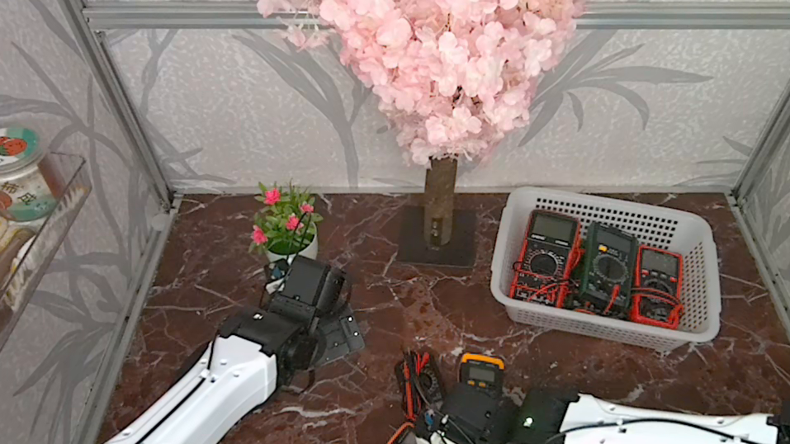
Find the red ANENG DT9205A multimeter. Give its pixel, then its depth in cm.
(546, 269), 100.3 cm
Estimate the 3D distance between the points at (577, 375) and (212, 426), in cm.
63.0
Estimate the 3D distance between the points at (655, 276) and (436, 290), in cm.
37.5
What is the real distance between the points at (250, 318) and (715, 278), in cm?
73.5
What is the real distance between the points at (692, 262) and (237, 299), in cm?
79.3
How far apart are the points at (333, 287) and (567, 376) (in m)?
0.46
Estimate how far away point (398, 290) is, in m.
1.09
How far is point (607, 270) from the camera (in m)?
1.01
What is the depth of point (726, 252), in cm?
114.6
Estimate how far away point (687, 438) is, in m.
0.50
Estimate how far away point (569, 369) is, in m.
0.98
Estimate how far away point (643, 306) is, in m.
0.97
